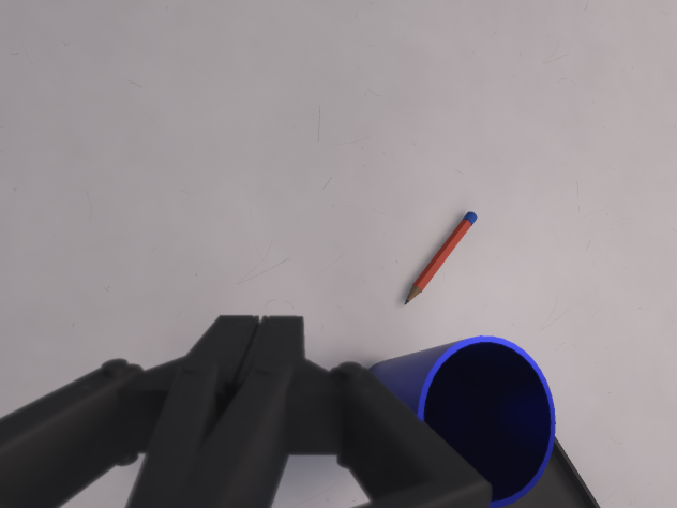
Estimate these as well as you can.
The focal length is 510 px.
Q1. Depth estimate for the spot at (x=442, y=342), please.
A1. approx. 0.357 metres

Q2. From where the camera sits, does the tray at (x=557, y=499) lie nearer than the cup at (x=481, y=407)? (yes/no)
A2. no

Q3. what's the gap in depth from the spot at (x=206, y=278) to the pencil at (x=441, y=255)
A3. approx. 0.053 metres

